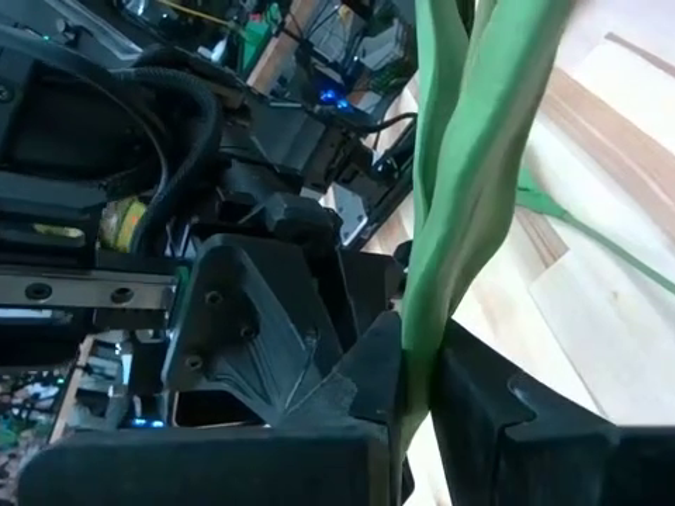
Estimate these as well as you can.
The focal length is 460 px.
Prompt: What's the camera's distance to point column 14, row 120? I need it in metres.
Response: 0.171 m

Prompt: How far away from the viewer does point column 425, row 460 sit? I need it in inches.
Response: 14.3 in

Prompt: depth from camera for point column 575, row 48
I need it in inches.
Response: 15.2 in

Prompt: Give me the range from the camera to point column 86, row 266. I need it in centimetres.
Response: 13.4 cm

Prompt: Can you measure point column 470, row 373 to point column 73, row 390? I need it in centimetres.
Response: 382.8 cm

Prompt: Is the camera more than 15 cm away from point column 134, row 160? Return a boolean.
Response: true

